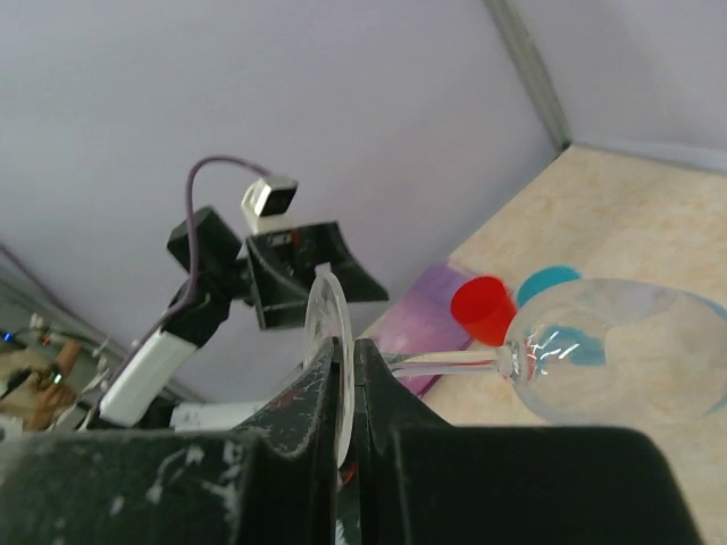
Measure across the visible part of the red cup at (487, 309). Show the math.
Actual span ≈ 8.3 cm
Edge pixels: (466, 330), (507, 290)
Span in pixels = √((507 − 466)² + (330 − 290)²) = 57 px
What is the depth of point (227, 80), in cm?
77.5
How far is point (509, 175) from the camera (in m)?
1.051
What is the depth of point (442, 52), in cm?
88.6
